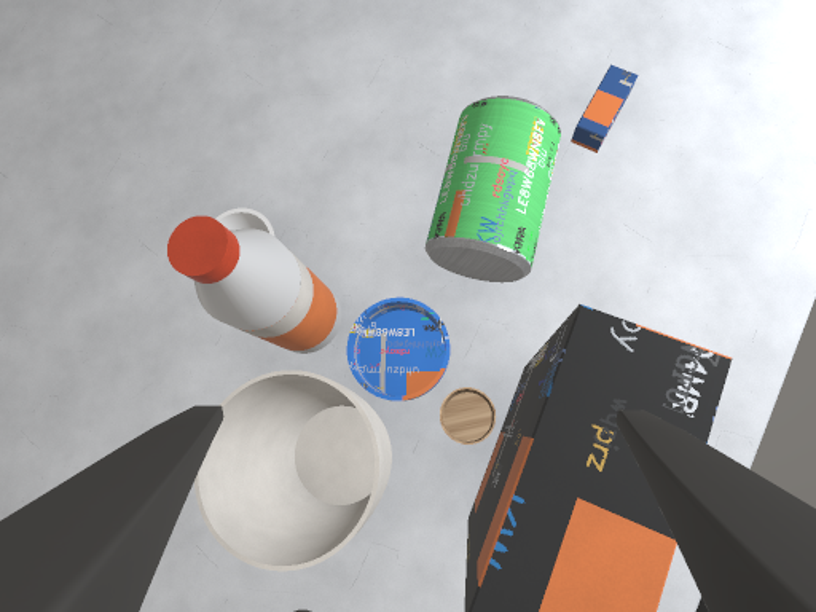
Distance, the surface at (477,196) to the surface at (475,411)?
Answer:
14.6 cm
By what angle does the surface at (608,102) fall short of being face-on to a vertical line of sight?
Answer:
0°
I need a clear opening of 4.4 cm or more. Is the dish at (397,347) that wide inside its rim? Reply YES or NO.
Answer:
YES
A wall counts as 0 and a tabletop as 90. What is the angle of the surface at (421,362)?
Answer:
90°
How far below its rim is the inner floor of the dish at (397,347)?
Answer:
2.0 cm
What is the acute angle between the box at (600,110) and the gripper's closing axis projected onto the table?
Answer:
60°
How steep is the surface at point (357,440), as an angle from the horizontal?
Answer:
0°
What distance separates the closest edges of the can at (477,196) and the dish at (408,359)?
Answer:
3.1 cm
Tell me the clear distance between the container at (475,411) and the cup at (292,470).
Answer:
3.4 cm
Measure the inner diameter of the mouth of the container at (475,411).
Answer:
3.4 cm
